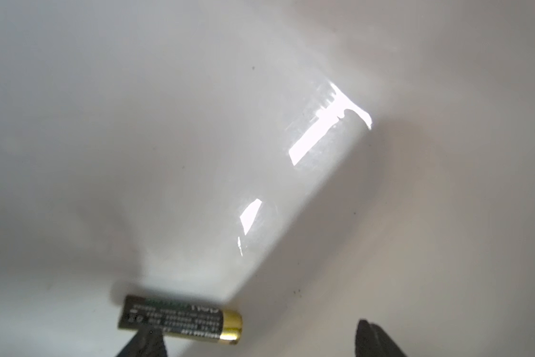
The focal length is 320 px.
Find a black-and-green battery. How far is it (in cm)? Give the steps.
Pixel: (182, 320)
Opposite edges: (122, 310), (241, 328)
Span in the image = sqrt((241 - 122)^2 + (328 - 310)^2) = 120 px
Real span: about 4.6 cm
Depth = focal length * real span / span in the image = 320 * 4.6 / 120 = 12.3 cm
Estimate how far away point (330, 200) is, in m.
0.115
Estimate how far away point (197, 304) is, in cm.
12.4
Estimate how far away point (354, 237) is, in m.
0.125
